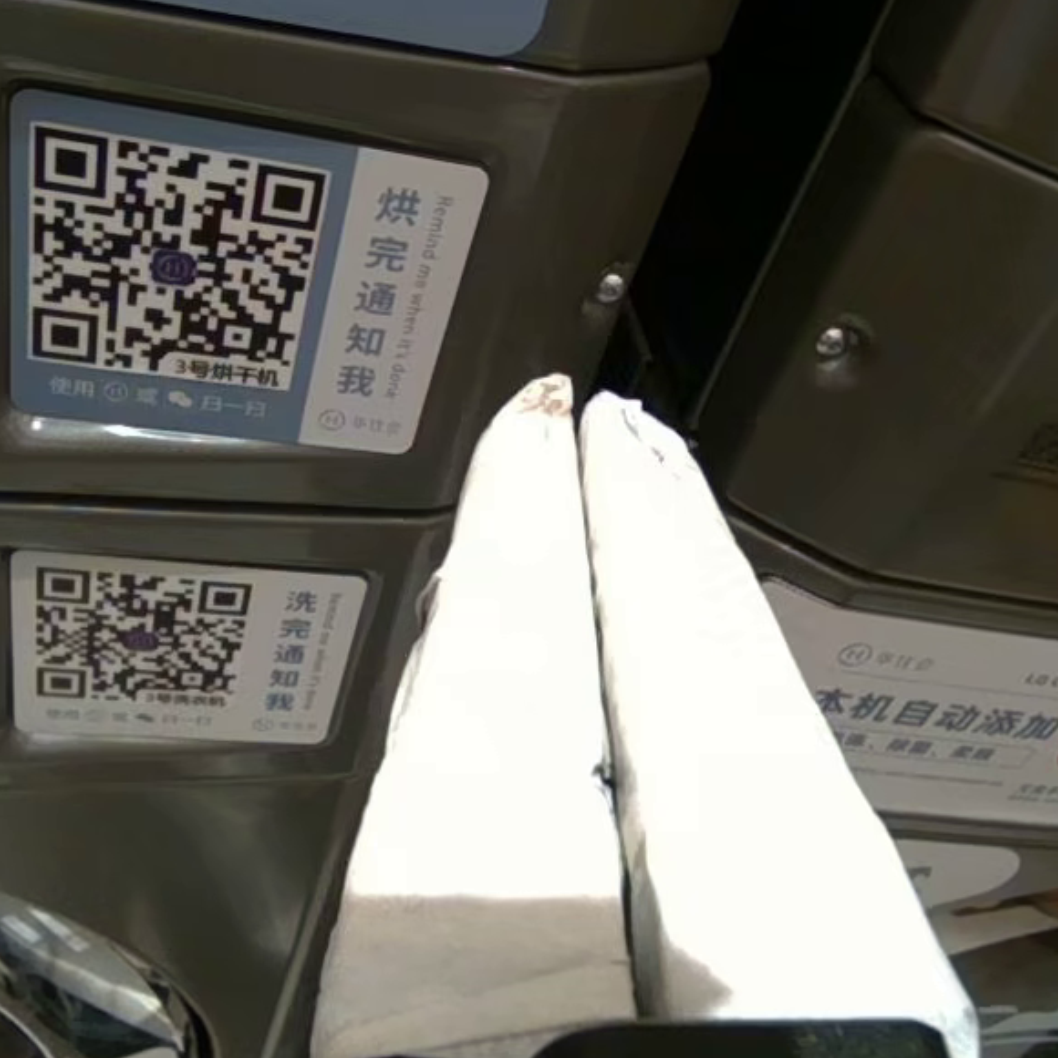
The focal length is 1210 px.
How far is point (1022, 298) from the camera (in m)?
0.299
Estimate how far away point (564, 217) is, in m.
0.281
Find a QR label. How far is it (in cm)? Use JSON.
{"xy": [177, 648], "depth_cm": 36.3}
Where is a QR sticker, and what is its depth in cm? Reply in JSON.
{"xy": [168, 225], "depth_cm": 25.9}
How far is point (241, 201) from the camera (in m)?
0.258
